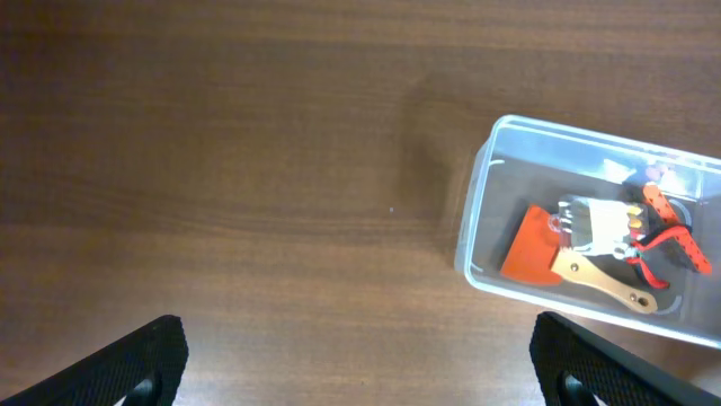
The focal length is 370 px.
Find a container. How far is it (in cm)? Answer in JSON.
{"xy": [544, 159], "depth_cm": 45.1}
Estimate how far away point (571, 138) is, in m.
0.39
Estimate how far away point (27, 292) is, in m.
0.47
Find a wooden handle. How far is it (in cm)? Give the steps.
Position in the image: (571, 266)
Opposite edges: (556, 259), (657, 304)
Span in pixels = √((657 - 556)² + (304 - 259)²) = 111 px
True span ≈ 13.1 cm
Distance = focal length · true span / span in pixels = 370 · 13.1 / 111 = 43.7 cm
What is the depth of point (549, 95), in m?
0.49
